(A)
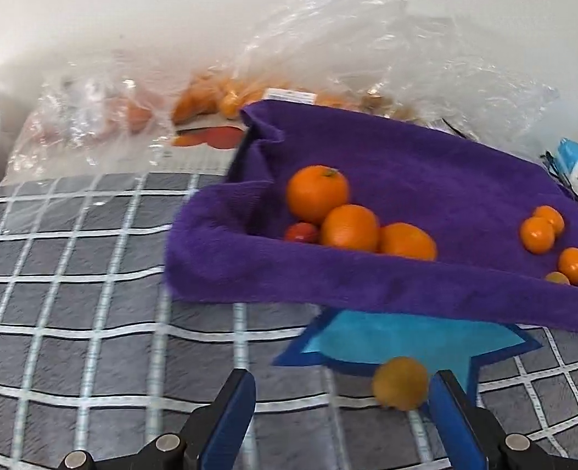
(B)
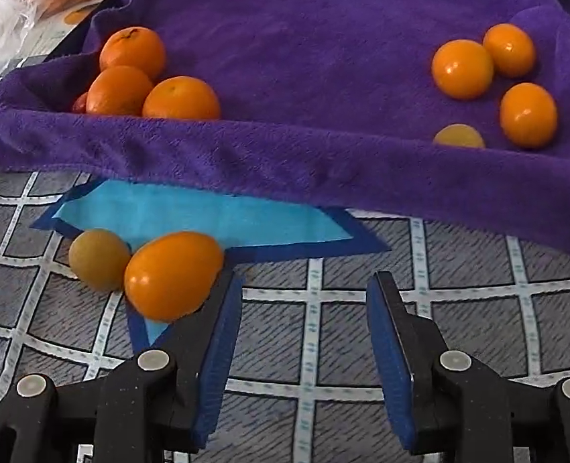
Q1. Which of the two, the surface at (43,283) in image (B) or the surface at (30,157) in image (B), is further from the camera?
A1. surface at (30,157) in image (B)

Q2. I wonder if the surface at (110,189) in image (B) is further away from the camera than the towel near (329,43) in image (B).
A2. No

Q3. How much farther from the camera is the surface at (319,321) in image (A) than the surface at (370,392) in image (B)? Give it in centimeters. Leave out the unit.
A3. 4.0

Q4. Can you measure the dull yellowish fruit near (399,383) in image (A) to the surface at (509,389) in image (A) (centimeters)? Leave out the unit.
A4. 8.1

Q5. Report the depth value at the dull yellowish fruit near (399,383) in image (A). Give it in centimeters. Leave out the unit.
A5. 13.5

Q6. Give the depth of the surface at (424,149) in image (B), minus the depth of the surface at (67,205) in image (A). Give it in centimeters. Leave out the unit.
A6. -7.8

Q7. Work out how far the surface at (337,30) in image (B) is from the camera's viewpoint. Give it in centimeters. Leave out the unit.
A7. 24.7

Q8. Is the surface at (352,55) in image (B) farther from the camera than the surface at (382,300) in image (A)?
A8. Yes

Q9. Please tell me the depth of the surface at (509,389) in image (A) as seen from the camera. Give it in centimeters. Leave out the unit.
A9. 14.9

